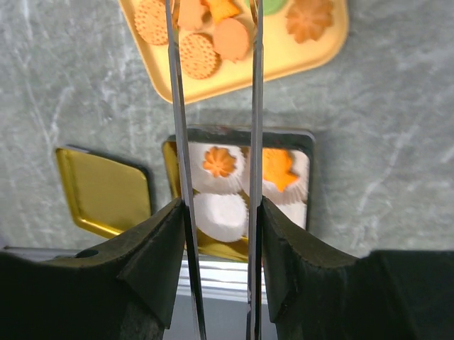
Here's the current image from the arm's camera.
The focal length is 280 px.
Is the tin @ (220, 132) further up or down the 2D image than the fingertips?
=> up
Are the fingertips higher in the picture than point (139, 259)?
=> yes
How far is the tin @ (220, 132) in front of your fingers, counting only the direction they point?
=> ~6.3 in
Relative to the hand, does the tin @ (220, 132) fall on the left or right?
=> left
